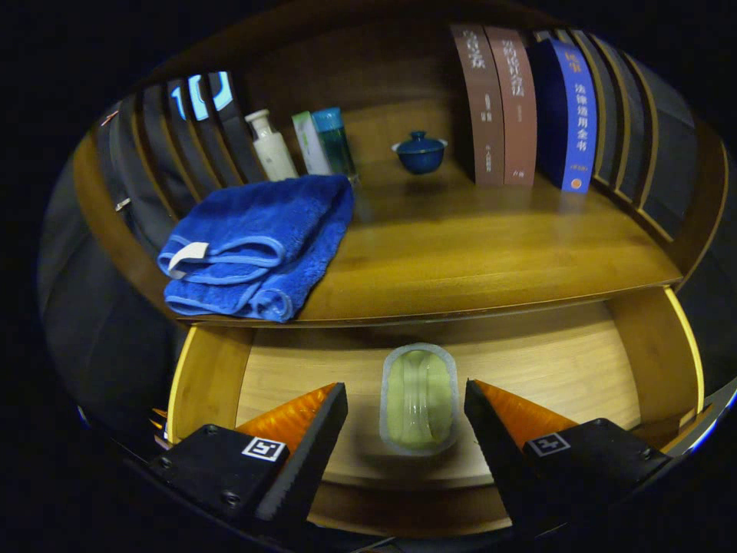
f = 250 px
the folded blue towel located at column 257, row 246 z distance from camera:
17.7 cm
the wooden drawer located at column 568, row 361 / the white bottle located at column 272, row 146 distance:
47.4 cm
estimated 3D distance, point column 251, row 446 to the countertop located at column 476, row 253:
19.7 cm
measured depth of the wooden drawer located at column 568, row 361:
18.7 cm
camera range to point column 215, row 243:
19.8 cm
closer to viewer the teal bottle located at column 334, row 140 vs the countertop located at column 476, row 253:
The countertop
